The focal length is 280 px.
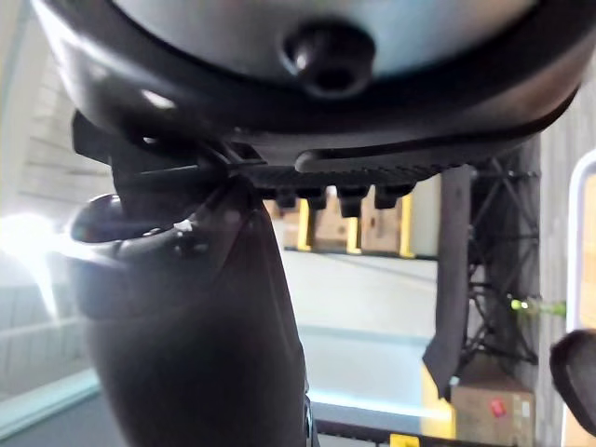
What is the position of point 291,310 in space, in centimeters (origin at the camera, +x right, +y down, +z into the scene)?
(-0.4, 2.4, 8.3)

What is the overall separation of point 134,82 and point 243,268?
43mm

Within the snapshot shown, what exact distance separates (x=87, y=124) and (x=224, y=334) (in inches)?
2.58

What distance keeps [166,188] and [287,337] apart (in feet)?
0.16

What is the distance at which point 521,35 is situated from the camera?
0.05 metres

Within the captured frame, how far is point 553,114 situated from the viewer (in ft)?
0.20

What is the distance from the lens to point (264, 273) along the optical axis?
7.2cm

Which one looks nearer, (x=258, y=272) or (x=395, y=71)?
(x=395, y=71)

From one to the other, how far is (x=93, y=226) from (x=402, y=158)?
70 millimetres

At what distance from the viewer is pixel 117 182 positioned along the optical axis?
6.3 cm

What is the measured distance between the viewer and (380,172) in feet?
0.24

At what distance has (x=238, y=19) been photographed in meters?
0.04

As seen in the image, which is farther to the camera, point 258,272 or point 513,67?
point 258,272

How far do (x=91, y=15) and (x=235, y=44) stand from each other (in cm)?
2.4

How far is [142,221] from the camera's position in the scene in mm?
62

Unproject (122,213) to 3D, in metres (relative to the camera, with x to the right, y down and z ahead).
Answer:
(-0.040, -0.003, 0.062)

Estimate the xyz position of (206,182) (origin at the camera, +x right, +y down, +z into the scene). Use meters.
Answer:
(-0.023, -0.011, 0.065)

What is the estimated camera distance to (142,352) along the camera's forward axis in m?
0.06

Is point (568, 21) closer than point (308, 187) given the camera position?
Yes

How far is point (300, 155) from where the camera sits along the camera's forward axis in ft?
0.21

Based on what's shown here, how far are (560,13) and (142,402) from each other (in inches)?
4.25
